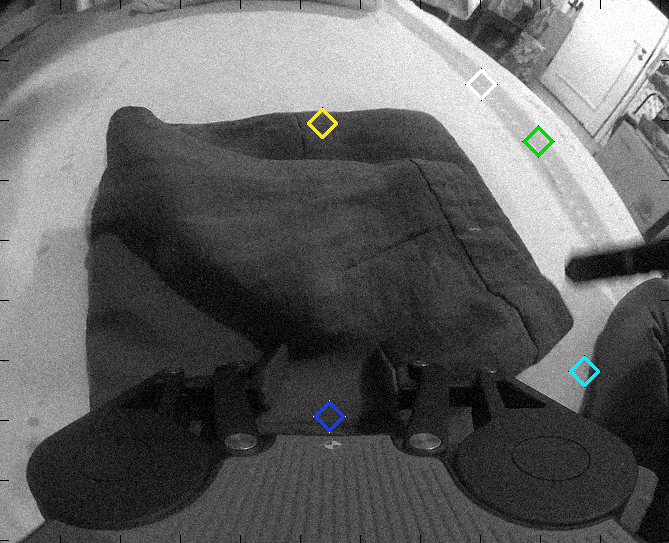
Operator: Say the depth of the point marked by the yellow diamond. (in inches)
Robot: 8.4 inches
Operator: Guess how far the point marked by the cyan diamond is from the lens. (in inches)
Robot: 7.0 inches
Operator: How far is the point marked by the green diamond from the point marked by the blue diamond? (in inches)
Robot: 18.8 inches
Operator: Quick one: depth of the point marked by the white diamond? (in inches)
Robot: 16.7 inches
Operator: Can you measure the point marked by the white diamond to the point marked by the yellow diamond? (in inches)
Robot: 16.4 inches
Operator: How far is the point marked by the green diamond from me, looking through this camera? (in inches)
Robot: 14.1 inches
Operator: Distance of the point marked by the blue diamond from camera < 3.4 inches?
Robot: No
